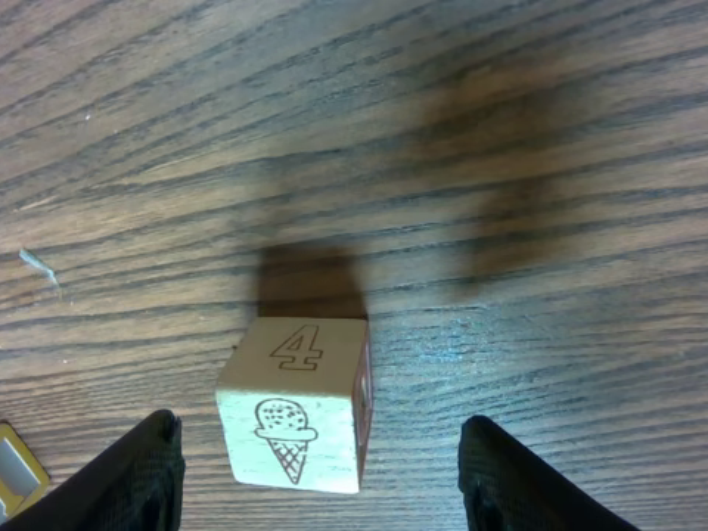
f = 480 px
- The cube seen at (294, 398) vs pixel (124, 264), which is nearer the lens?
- The cube seen at (294, 398)
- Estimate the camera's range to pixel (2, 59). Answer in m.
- About 0.107 m
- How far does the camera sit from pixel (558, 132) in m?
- About 0.098 m
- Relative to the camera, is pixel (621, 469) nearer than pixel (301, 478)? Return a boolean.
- False
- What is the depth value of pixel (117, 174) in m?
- About 0.116 m
